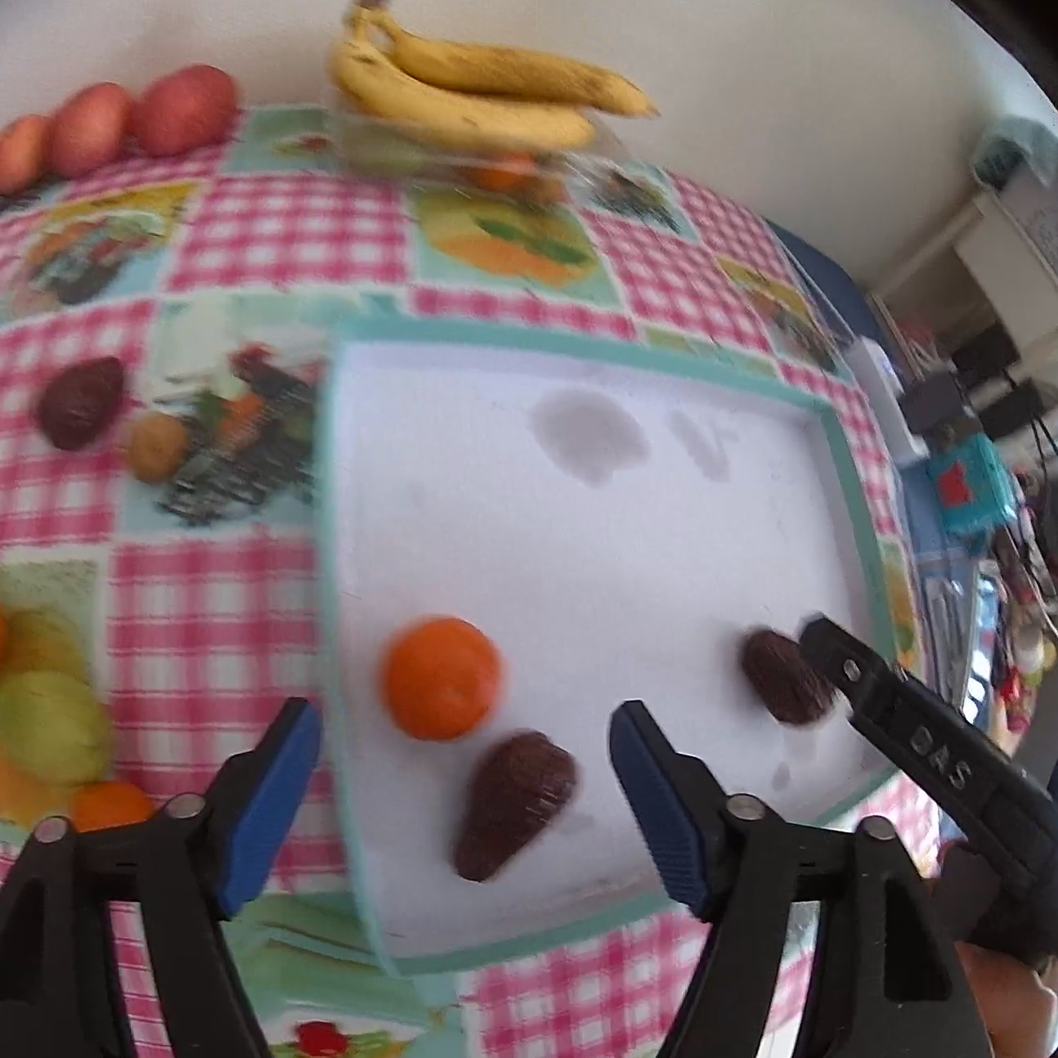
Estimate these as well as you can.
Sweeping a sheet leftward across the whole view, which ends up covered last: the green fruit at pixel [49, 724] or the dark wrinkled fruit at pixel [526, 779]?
The green fruit

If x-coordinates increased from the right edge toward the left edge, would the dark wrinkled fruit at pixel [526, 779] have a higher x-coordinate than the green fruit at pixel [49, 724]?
No

